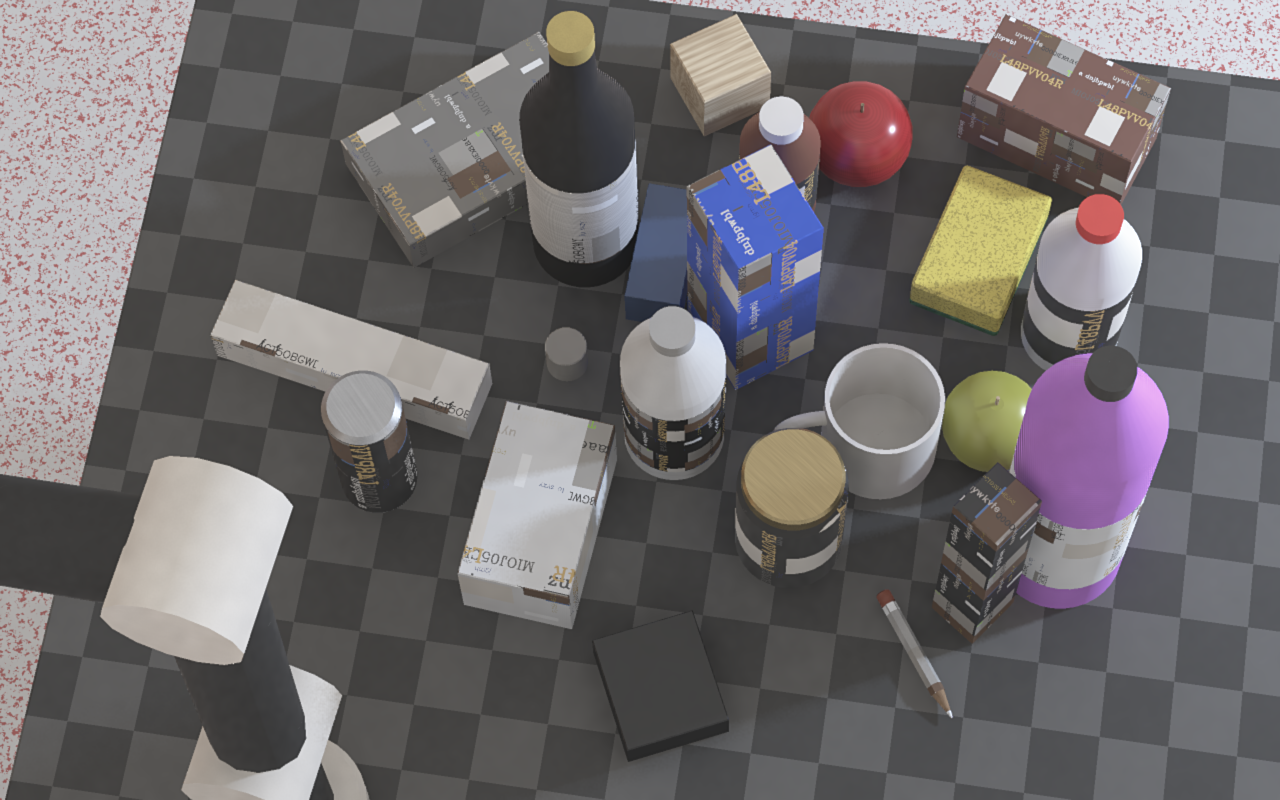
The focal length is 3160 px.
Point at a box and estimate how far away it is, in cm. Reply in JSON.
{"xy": [660, 686], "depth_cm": 209.8}
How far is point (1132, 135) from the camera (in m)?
2.194
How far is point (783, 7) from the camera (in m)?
3.182
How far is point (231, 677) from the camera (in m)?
1.715
